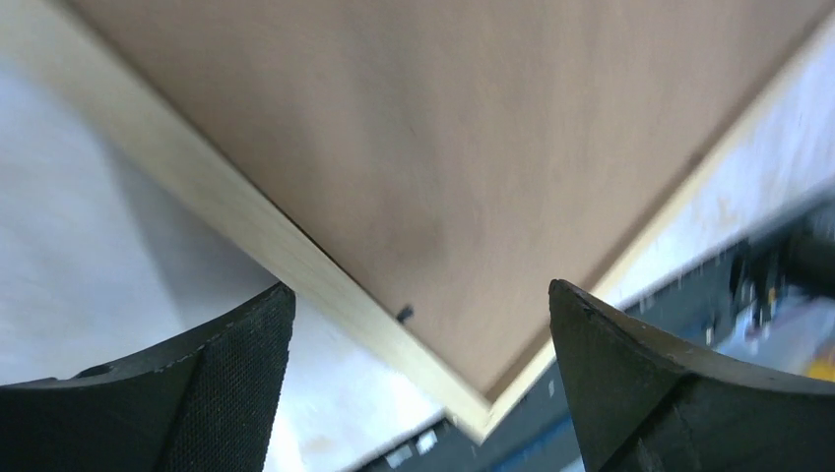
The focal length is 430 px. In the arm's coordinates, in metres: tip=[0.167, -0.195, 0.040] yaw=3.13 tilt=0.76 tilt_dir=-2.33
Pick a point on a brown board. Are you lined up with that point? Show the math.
Brown board: pixel (471, 137)
Spot straight below the gripper: (389, 266)
Offset right in the image ≈ 0.036 m
Offset up in the image ≈ 0.048 m
Image right, in the arm's axes = (cos(yaw), sin(yaw)) = (cos(3.13), sin(3.13)) = (-1.000, 0.012)
Image up, in the arm's axes = (-sin(yaw), cos(yaw)) = (-0.012, -1.000)
Move = offset right × image right + offset up × image up = 0.036 × (-1.000, 0.012) + 0.048 × (-0.012, -1.000) = (-0.037, -0.048) m
Target = tip + move = (0.167, -0.195) + (-0.037, -0.048) = (0.130, -0.243) m
Length of the move = √((-0.037)² + (-0.048)²) = 0.061 m
Lined up (within 0.02 m)? 0.061 ≥ 0.02, so no
